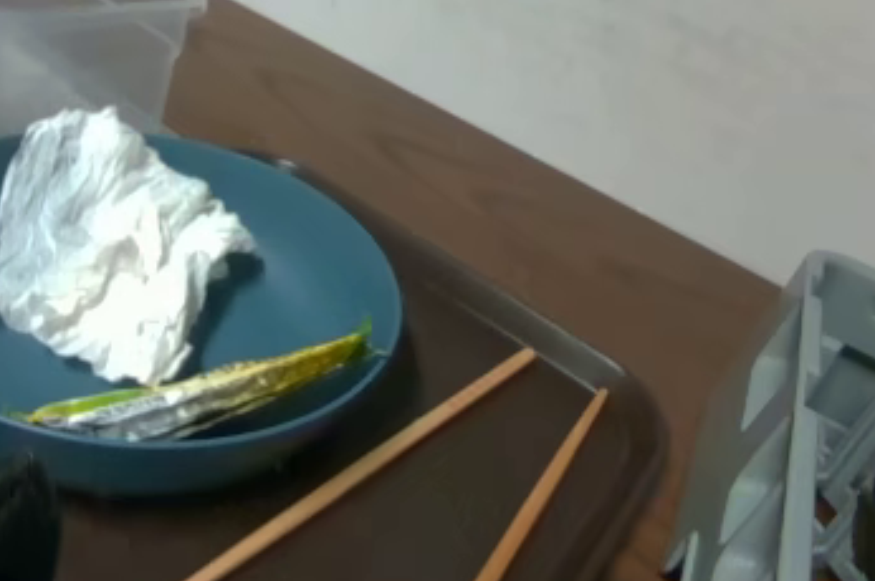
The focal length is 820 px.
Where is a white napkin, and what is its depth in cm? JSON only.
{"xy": [112, 241], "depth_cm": 35.3}
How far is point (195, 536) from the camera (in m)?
0.275
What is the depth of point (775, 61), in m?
0.558
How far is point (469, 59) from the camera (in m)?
0.662
